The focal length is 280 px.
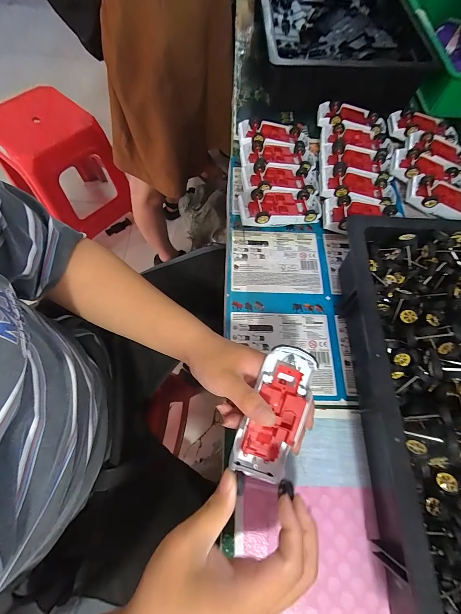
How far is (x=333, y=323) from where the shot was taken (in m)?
0.389

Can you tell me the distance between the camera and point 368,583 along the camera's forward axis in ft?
0.896

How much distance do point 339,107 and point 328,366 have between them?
502 millimetres

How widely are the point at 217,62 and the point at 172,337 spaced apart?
1.891 ft

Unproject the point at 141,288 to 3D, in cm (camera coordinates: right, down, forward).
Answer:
(-11.3, -2.4, 35.1)

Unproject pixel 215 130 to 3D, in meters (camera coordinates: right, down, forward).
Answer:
(-0.038, -0.460, 0.720)

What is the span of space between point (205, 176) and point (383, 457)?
4.456 ft

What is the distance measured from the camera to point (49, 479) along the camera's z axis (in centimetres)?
26.7

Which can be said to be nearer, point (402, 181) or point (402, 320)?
point (402, 320)

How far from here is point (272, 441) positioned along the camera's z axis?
278mm

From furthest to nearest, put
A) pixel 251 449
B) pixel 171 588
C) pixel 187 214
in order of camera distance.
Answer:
pixel 187 214
pixel 251 449
pixel 171 588

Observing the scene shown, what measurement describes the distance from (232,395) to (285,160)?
405 mm

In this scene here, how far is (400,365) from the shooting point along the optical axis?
0.978ft

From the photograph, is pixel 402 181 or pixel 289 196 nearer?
pixel 289 196

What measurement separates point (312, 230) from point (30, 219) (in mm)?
377

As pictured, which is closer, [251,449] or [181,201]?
[251,449]

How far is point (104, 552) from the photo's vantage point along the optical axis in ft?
1.092

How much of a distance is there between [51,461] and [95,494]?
119mm

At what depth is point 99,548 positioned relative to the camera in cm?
33.3

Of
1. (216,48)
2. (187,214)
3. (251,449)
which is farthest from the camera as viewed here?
(187,214)

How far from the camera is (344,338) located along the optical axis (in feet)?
1.233

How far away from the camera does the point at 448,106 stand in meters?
0.565

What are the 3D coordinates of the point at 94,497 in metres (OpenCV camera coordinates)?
(-0.172, 0.241, 0.351)
